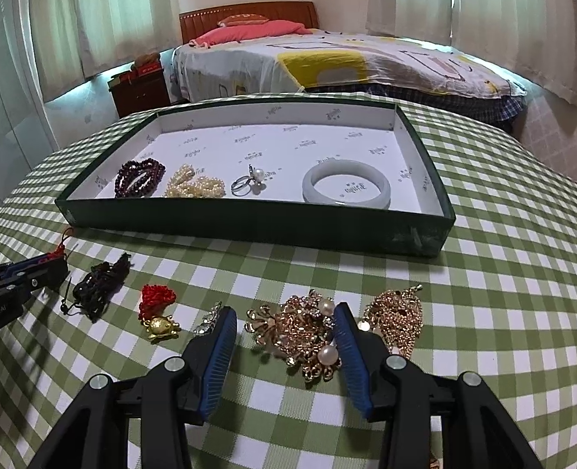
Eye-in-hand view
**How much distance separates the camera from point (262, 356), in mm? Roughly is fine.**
roughly 118 mm

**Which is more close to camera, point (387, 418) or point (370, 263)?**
point (387, 418)

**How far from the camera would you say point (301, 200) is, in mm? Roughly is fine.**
roughly 198 mm

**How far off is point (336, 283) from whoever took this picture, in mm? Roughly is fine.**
roughly 146 mm

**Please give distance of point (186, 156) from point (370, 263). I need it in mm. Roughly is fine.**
roughly 225 mm

